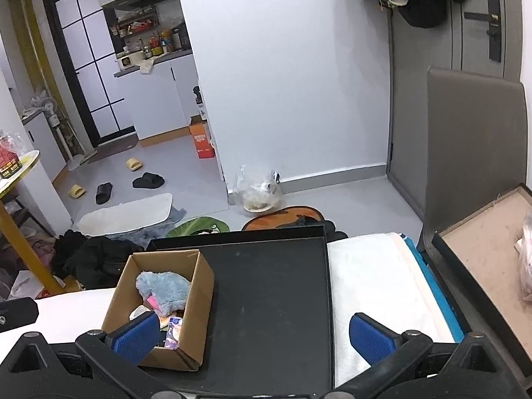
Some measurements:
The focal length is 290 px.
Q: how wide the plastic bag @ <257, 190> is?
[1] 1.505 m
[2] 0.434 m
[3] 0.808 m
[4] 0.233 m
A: 4
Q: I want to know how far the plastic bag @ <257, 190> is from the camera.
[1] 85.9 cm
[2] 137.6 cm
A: 2
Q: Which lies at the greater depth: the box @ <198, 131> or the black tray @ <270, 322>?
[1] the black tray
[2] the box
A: 2
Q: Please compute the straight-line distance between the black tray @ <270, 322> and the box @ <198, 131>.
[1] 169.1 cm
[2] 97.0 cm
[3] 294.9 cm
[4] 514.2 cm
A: 1
